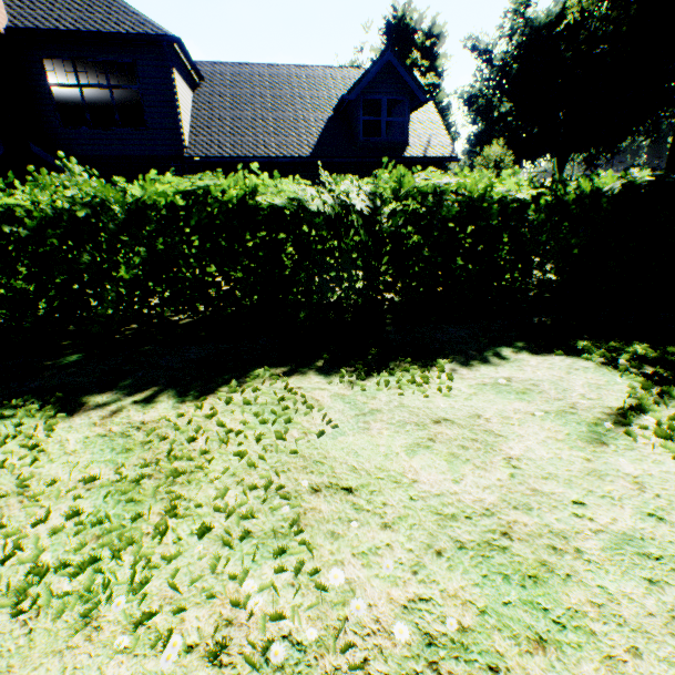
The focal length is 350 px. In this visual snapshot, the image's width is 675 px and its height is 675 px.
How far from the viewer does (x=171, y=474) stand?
2.91 metres

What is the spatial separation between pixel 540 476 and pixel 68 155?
1662 centimetres

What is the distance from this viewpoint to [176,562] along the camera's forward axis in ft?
7.26

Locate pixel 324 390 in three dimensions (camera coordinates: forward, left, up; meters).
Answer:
(3.99, 0.15, -0.60)

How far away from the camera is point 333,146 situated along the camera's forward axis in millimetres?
14130

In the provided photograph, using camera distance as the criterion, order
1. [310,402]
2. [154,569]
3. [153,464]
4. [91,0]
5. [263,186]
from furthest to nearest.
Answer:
[91,0]
[263,186]
[310,402]
[153,464]
[154,569]

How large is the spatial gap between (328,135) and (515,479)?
1509cm

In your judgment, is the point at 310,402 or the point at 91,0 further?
the point at 91,0

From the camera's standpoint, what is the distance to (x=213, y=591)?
2.01 metres

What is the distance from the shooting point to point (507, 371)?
4291mm

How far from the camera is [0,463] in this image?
10.2 ft

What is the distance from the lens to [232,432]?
11.0ft

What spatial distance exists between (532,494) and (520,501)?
13 centimetres

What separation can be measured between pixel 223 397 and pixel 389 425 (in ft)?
6.11

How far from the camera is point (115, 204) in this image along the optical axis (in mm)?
4992

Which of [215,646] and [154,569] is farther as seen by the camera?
[154,569]

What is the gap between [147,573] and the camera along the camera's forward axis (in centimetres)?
217

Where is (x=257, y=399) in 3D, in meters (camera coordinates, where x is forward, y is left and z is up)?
(3.71, 0.83, -0.65)

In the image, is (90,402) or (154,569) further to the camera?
(90,402)

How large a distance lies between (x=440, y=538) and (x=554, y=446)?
1.47 m

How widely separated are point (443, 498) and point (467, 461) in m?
0.47

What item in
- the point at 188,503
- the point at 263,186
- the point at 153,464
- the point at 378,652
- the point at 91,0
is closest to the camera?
the point at 378,652

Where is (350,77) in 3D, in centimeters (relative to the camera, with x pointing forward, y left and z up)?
(1702, -65, 1229)
